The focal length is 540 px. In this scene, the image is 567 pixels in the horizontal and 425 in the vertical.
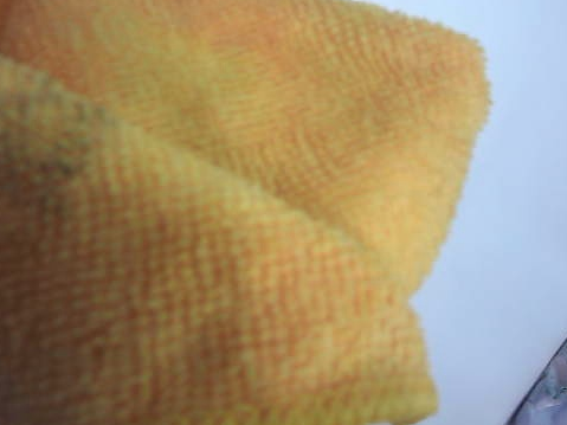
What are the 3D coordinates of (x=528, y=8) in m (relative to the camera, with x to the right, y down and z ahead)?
(0.125, -0.104, 0.270)

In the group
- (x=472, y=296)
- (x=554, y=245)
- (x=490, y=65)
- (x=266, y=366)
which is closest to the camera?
(x=266, y=366)

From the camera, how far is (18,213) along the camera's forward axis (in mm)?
68

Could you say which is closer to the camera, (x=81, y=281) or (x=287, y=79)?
(x=81, y=281)

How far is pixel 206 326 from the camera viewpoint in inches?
2.60

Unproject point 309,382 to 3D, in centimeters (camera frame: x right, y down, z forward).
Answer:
(0.3, 2.0, 6.5)

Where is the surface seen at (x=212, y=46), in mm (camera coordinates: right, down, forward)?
(-12, -27, 87)

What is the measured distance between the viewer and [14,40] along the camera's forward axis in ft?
0.267

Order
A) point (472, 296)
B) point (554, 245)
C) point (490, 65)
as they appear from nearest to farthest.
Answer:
1. point (490, 65)
2. point (472, 296)
3. point (554, 245)

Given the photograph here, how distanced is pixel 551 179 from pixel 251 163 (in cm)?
36.9

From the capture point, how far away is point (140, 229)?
68mm

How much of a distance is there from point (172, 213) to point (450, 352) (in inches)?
16.31

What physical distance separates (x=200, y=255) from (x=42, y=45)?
0.139ft

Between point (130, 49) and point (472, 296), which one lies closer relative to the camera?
point (130, 49)

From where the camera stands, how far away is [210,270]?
6.8cm

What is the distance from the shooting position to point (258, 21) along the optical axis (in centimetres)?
9.0

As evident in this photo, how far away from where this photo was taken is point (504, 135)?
0.321 metres

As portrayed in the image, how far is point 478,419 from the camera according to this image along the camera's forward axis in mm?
582

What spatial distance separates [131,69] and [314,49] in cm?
3.0

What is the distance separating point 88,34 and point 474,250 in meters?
0.339

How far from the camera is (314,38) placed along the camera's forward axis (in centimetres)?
8.9

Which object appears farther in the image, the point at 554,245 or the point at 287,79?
the point at 554,245
